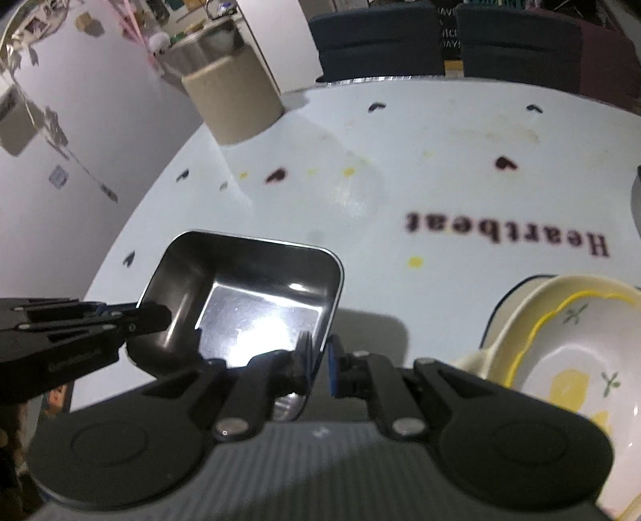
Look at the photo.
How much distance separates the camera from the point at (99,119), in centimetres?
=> The depth is 69.8 cm.
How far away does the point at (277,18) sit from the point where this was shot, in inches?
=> Maybe 60.5 in.
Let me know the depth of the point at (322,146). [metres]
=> 0.391 m.
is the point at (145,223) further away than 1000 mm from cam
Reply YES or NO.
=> NO
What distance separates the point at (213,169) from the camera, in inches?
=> The point at (213,169) sits about 18.2 in away.
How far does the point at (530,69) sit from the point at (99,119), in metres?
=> Around 1.349 m.
